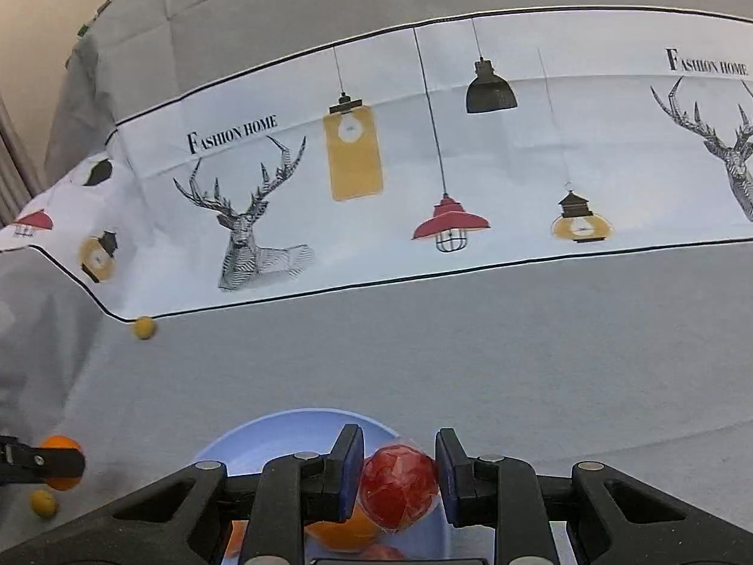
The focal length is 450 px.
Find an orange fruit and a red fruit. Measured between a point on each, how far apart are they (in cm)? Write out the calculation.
Orange fruit: pixel (352, 535), depth ≈ 22.6 cm
Red fruit: pixel (399, 481), depth ≈ 12.6 cm
Difference across the image ≈ 7.2 cm
Depth difference = 22.6 - 12.6 = 10.0 cm
Total distance = √(difference across the image² + depth difference²) = √(7.2² + 10.0²) = 12.3 cm
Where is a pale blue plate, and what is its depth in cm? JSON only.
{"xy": [245, 448], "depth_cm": 29.9}
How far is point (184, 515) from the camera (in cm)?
6.8
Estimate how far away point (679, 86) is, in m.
0.40
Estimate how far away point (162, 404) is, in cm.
37.2
